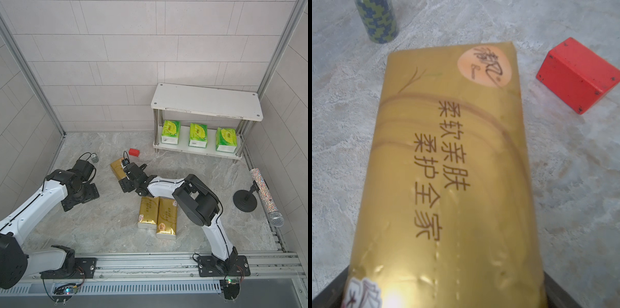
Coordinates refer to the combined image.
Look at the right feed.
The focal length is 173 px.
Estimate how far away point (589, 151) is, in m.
0.15
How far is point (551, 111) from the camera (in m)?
0.17
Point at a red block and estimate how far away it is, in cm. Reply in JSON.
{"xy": [579, 74], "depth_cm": 14.9}
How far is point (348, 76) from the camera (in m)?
0.21
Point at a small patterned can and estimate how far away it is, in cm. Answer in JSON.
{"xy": [378, 20], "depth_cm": 20.7}
